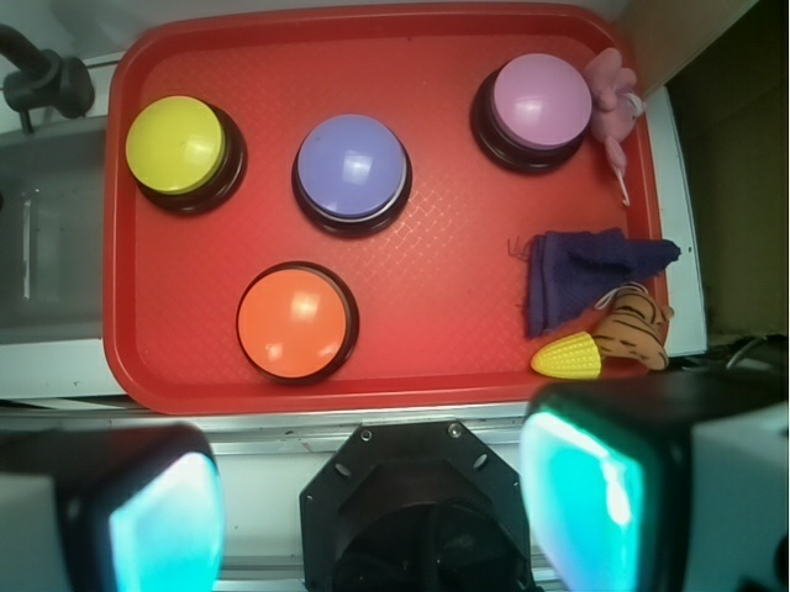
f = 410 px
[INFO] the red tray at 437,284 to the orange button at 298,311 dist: 0.103 m
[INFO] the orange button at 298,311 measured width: 0.076 m
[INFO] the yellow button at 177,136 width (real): 0.069 m
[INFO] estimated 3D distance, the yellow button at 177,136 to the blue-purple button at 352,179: 0.123 m
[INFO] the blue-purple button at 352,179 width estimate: 0.076 m
